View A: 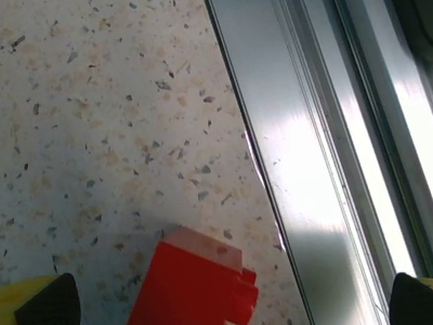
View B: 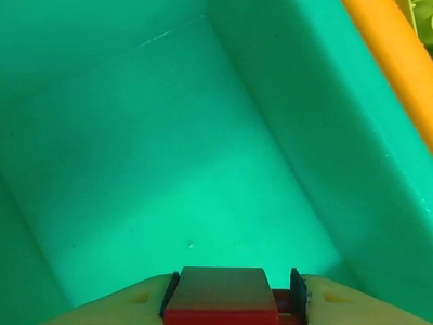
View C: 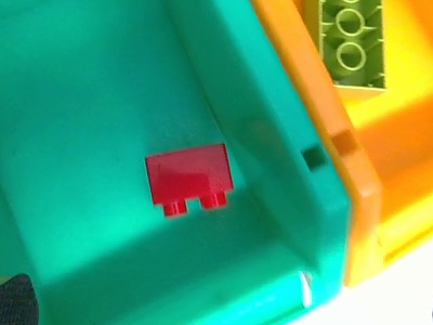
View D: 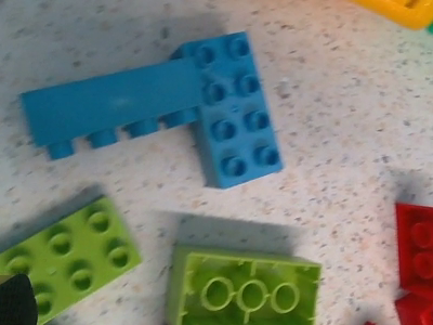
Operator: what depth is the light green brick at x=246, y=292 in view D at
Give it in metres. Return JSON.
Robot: {"result_m": 0.186}
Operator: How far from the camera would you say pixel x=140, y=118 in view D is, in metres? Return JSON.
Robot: {"result_m": 0.154}
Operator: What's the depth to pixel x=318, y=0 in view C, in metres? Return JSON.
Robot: {"result_m": 0.185}
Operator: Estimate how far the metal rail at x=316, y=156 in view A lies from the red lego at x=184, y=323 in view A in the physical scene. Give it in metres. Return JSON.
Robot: {"result_m": 0.061}
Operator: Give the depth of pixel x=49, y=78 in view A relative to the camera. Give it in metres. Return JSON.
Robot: {"result_m": 0.128}
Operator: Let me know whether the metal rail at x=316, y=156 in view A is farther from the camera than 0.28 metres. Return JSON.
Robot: {"result": false}
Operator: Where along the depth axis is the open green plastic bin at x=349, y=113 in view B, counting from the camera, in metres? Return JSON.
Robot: {"result_m": 0.105}
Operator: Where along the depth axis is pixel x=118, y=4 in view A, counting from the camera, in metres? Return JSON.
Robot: {"result_m": 0.127}
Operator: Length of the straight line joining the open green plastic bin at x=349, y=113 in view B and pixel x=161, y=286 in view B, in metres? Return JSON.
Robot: {"result_m": 0.062}
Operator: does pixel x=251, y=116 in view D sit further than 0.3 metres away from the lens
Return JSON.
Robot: {"result": false}
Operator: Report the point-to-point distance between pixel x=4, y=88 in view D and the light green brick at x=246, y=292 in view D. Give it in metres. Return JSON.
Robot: {"result_m": 0.131}
